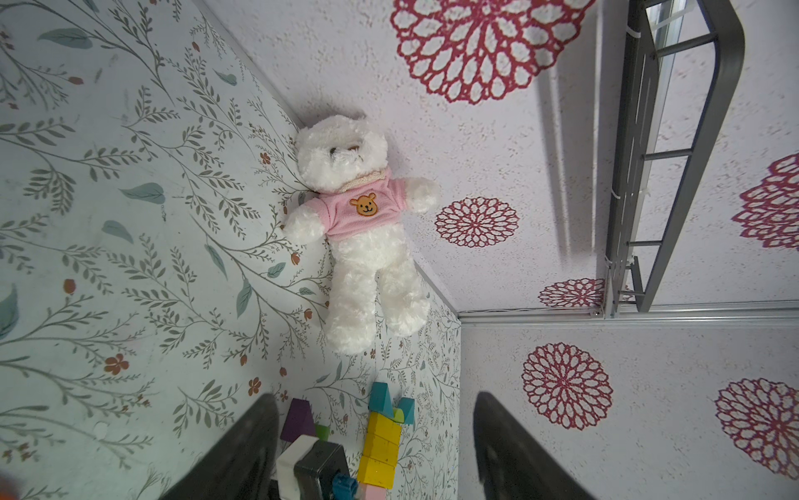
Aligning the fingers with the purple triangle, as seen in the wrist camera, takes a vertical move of 22.5 centimetres down.
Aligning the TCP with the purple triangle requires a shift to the left.
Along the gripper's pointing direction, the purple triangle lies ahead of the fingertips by 13.6 centimetres.
